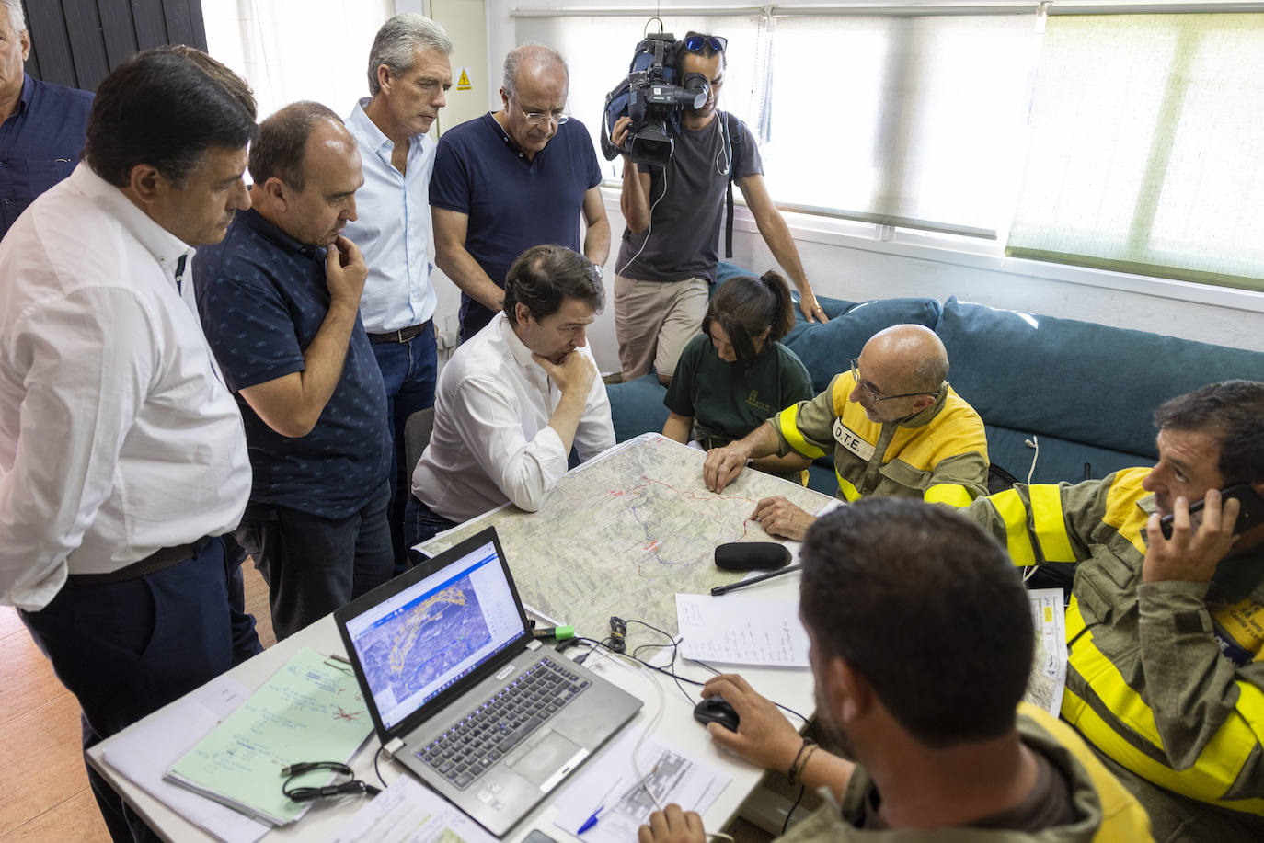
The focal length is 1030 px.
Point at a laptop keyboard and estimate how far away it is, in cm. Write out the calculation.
Pixel: (502, 722)
Edge pixels: (436, 769), (571, 671)
Apparent size = √((571 − 436)² + (769 − 671)²) = 167 px
True size ≈ 22.0 cm
Depth = focal length × true size ÷ apparent size = 1030 × 22.0 ÷ 167 = 135.7 cm
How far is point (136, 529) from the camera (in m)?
1.353
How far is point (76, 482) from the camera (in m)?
1.243
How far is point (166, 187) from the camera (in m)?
1.326
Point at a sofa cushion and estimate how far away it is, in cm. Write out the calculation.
Pixel: (852, 333)
Edge pixels: (799, 357), (933, 299)
Apparent size = √((933 − 799)² + (357 − 299)²) = 146 px
True size ≈ 41.6 cm
Depth = focal length × true size ÷ apparent size = 1030 × 41.6 ÷ 146 = 293.5 cm
